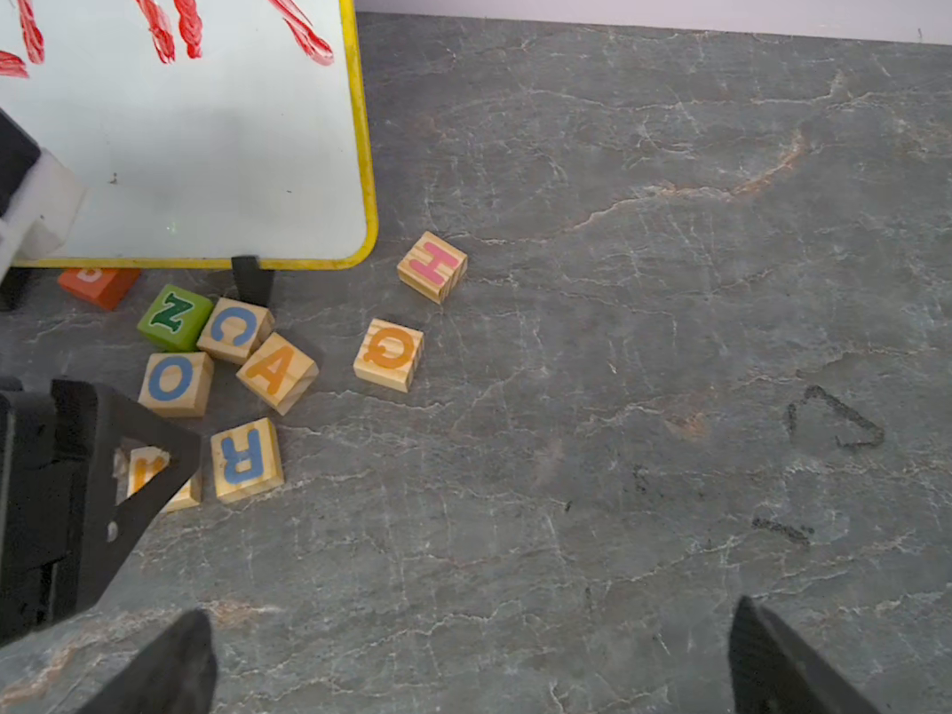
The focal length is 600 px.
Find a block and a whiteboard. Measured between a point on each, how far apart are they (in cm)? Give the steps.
Block: pixel (243, 449), depth ~ 30.0 cm
Whiteboard: pixel (202, 113), depth ~ 29.7 cm
Offset in the image plane ~ 15.8 cm
Depth offset = 30.0 - 29.7 = 0.3 cm
Total distance = sqrt(offset in the image plane**2 + depth offset**2) = sqrt(15.8**2 + 0.3**2) = 15.8 cm
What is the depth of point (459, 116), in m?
0.43
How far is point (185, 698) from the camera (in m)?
0.09
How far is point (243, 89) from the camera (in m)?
0.29
